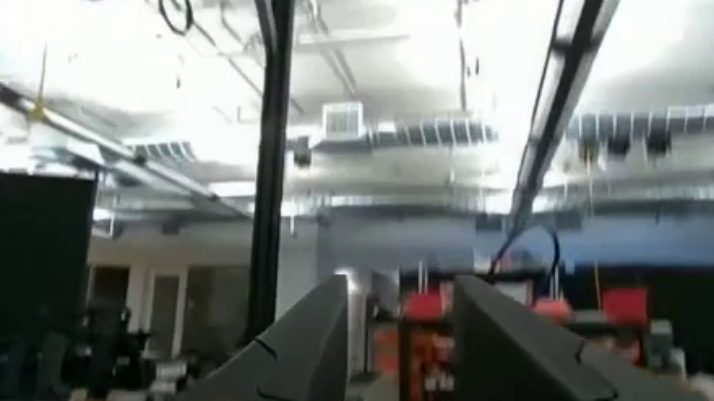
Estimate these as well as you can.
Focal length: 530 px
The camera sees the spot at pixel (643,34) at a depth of 2.954 meters.
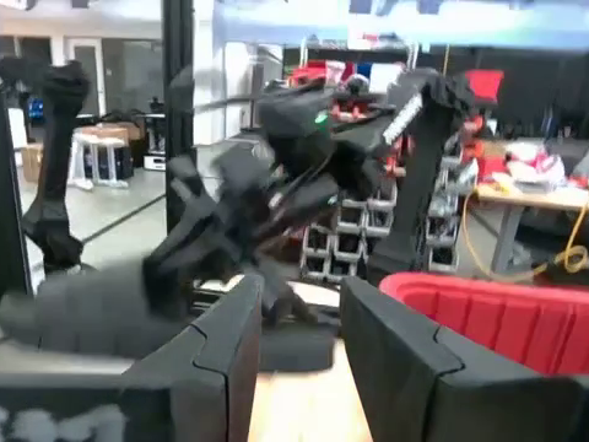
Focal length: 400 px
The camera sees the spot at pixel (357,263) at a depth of 2.271 meters.
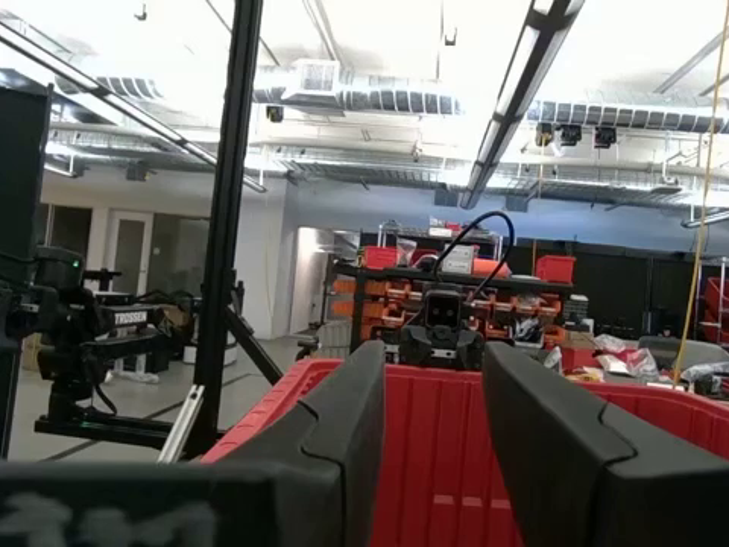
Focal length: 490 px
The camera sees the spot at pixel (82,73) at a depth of 3.700 meters.
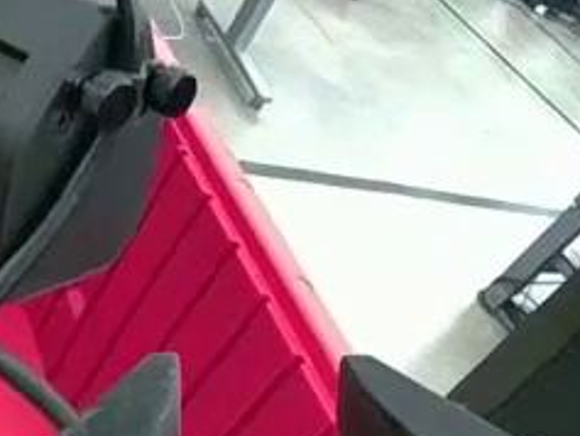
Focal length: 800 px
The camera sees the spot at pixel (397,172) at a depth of 3.066 meters.
